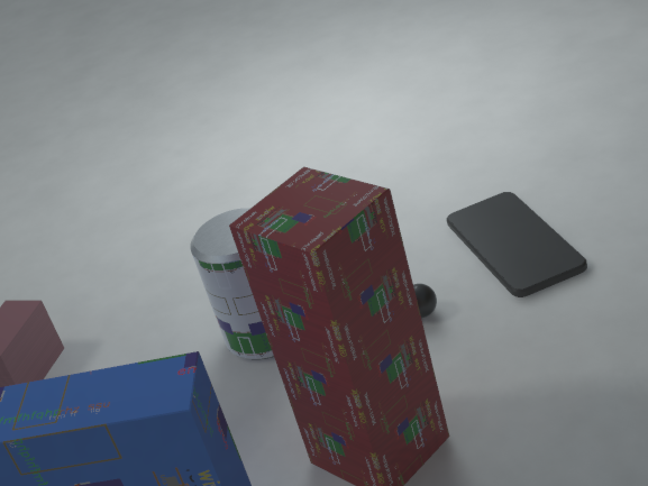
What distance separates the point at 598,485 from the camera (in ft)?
2.419

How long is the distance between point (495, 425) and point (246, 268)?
0.747 ft

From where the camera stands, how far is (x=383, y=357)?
721 mm

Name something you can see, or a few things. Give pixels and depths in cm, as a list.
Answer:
- box [344,327]: 68.3 cm
- block [15,346]: 93.8 cm
- phone [516,244]: 96.1 cm

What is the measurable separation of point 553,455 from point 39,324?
1.524ft

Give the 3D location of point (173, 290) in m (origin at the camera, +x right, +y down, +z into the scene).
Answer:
(-0.143, 0.045, 1.043)

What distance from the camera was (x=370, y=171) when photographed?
1.135 meters

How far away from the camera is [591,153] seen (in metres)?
1.065

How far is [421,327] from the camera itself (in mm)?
744

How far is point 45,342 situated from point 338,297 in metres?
0.405

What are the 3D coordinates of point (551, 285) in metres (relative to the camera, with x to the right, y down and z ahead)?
(0.187, 0.035, 0.917)

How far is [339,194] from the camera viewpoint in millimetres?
691

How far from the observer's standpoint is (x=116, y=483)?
0.682 metres

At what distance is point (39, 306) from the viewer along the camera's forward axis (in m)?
0.973
